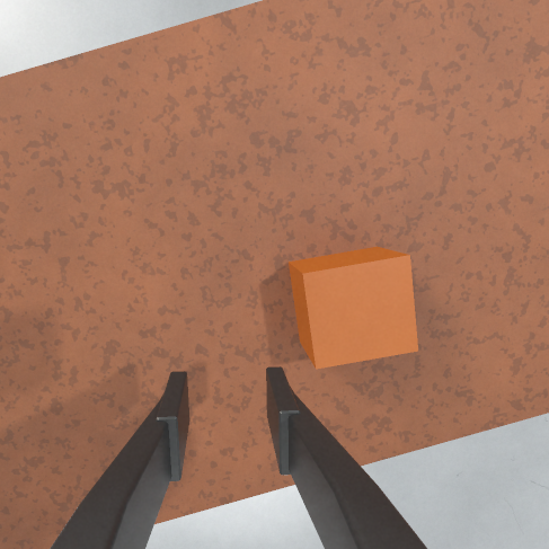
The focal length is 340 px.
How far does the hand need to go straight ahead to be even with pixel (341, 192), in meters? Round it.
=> Approx. 0.06 m
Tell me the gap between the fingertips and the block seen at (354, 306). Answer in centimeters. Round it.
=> Approx. 7 cm
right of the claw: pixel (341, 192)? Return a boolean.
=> True
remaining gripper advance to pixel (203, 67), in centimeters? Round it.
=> Approx. 5 cm
